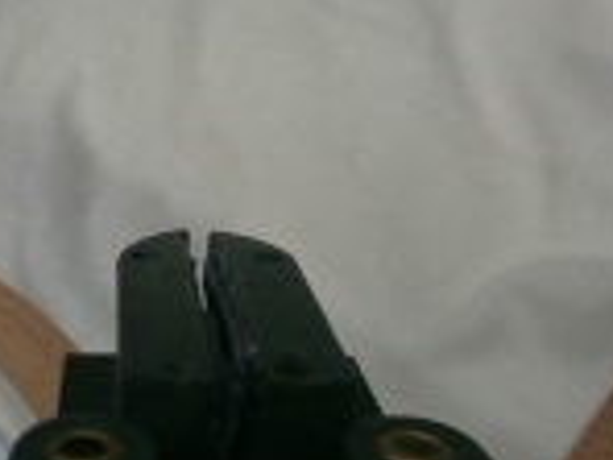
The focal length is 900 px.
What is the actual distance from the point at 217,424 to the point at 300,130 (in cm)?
10.8

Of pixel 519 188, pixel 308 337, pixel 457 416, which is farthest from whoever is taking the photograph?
pixel 519 188

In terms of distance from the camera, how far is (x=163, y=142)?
0.602ft

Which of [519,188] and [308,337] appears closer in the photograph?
[308,337]

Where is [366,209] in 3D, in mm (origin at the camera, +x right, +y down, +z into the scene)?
(10, -4, 168)

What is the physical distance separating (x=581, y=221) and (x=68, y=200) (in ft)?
0.308

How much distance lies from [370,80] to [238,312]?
10.6cm

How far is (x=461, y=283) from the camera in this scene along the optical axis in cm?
15.8

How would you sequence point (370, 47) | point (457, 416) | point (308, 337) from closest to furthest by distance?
point (308, 337), point (457, 416), point (370, 47)

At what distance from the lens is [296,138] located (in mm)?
180

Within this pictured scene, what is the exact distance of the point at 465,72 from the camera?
0.184 metres

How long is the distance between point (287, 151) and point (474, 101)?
1.41 inches

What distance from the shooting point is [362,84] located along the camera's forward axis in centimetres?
18.5

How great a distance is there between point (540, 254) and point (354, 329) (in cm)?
3.3

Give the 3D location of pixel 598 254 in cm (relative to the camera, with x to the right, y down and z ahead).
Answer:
(4.6, 0.4, 15.8)

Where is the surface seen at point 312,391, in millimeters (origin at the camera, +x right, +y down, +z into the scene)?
(0, 14, 77)

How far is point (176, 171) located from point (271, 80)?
2.9 centimetres

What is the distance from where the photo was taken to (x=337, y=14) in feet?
0.649

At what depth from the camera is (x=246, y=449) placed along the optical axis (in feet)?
0.259

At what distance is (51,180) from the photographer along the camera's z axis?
18.1cm

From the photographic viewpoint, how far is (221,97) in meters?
0.188

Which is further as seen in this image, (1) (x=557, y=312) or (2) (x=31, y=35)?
(2) (x=31, y=35)

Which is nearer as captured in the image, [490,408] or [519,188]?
[490,408]
